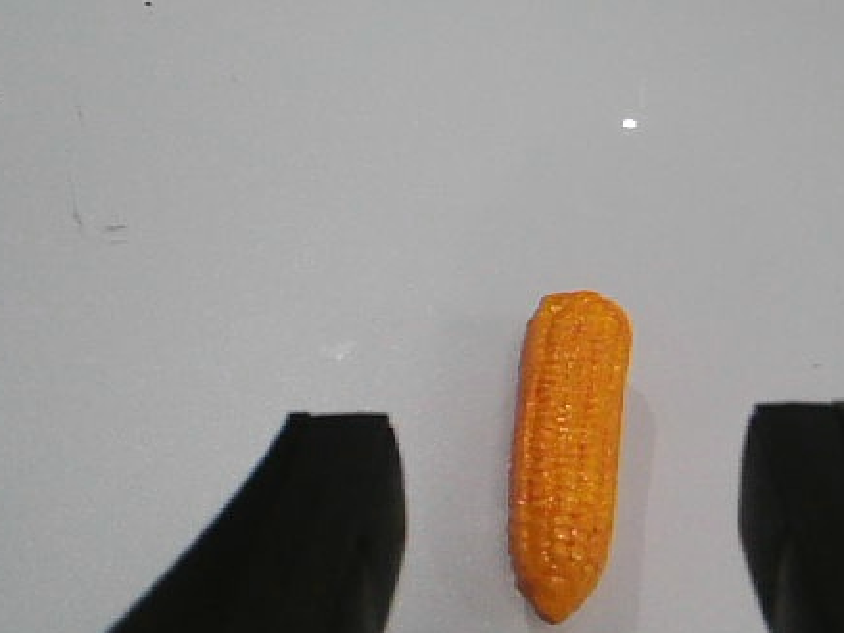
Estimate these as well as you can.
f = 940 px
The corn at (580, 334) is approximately 39 mm in width.
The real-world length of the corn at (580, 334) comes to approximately 130 mm.
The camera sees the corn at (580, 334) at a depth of 384 mm.
